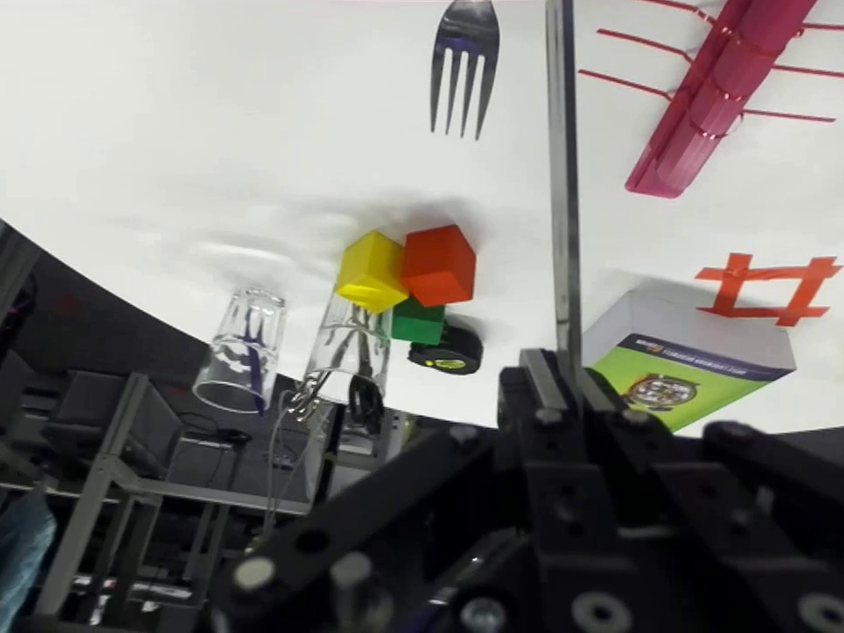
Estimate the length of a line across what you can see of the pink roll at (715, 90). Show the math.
Physical size: about 4.2 cm
Opposite edges: (687, 71), (745, 111)
Apparent size = sqrt((745 - 687)^2 + (111 - 71)^2) = 70 px
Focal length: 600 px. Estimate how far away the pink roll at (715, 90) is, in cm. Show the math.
Depth = focal length * physical size / apparent size = 600 * 4.2 / 70 = 36.0 cm
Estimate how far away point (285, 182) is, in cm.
50.3
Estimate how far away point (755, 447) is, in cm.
11.6
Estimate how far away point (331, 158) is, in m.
0.47
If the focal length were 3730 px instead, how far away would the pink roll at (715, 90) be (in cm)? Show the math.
Depth = focal length * physical size / apparent size = 3730 * 4.2 / 70 = 223.8 cm
